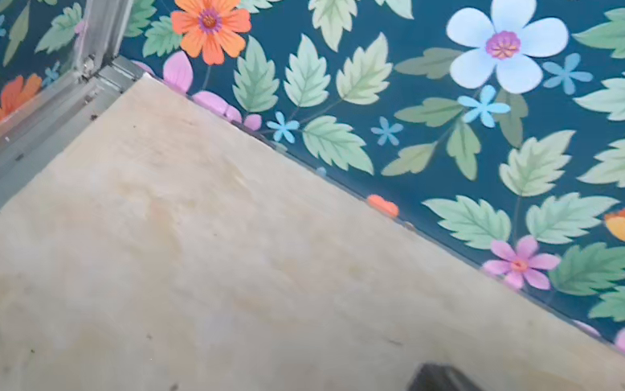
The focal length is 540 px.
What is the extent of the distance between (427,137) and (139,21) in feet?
1.031

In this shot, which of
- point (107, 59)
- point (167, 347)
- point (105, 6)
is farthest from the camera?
point (107, 59)

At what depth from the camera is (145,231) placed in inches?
16.30

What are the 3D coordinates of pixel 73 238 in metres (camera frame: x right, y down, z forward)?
(-0.176, 0.032, 0.377)

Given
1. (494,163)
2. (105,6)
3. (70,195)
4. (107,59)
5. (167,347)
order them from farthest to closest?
(494,163), (107,59), (105,6), (70,195), (167,347)

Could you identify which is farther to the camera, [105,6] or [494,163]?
[494,163]

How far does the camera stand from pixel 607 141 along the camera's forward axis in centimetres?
54.6

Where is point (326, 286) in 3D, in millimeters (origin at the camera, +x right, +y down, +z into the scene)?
(5, 66, 472)

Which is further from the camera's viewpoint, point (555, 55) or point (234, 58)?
point (234, 58)

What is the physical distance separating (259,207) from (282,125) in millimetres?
118

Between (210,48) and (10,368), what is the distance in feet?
1.138

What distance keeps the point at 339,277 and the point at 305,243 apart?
0.037m

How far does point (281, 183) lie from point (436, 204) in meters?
0.166

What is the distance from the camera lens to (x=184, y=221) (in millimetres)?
440

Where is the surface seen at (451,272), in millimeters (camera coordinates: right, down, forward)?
(118, 60, 565)

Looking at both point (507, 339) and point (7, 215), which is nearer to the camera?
point (7, 215)

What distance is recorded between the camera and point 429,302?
20.54 inches

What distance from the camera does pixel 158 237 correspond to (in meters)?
0.418

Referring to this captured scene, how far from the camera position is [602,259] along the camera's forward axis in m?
0.604

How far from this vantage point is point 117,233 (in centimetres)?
40.0

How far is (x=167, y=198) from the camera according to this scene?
450 millimetres

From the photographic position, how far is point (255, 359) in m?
0.392

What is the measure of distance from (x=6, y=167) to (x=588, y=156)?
50.4cm
